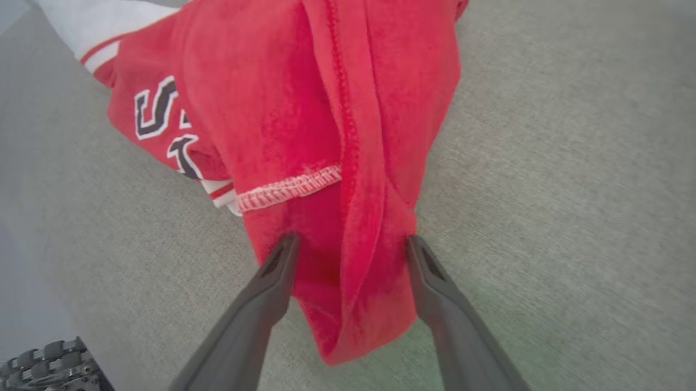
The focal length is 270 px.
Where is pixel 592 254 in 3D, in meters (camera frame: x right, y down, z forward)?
(0.119, 0.029, 0.127)

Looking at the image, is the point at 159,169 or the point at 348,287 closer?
the point at 348,287

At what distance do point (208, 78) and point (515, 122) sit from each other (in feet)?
0.517

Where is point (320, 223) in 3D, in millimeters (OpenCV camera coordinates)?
(-10, 11, 100)

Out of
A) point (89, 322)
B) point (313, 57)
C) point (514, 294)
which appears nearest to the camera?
point (313, 57)

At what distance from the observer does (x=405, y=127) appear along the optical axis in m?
0.100

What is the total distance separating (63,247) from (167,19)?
17.9 centimetres

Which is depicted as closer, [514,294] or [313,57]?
[313,57]

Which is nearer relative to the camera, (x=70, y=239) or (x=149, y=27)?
(x=149, y=27)

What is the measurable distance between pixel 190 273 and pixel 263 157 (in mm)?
109

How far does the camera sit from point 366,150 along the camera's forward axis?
0.277 ft

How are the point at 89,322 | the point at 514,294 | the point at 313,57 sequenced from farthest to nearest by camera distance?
the point at 89,322 → the point at 514,294 → the point at 313,57

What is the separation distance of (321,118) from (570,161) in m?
0.140

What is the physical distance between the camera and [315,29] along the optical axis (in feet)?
0.266

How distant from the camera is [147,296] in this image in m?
0.159

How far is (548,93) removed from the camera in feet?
0.524

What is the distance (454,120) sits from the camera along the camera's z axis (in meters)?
0.158

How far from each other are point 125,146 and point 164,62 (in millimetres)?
108

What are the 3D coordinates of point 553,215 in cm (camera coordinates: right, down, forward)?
(10.4, 1.1, 13.5)

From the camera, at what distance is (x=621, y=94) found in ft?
0.512

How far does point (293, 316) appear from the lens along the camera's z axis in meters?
0.138

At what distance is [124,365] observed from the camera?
15.2 centimetres

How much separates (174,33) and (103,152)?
0.472 ft
